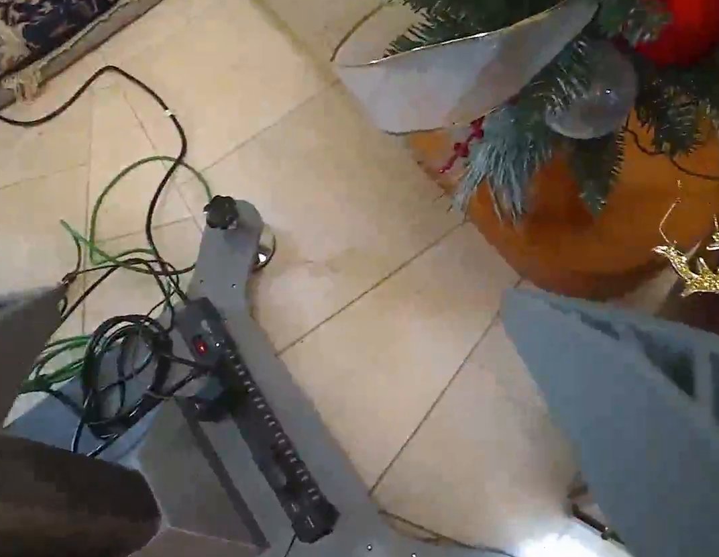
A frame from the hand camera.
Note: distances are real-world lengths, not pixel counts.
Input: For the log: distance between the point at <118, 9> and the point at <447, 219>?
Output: approximately 96.3 cm
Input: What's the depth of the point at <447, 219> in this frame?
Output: approximately 114.9 cm
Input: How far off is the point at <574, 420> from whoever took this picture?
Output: approximately 10.2 cm
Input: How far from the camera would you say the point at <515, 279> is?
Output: approximately 108.7 cm
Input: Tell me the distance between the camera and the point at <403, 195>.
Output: approximately 118.2 cm
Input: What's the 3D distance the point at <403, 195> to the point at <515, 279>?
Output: approximately 24.3 cm
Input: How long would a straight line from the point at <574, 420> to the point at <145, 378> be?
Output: approximately 99.9 cm
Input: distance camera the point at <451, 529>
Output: approximately 97.6 cm
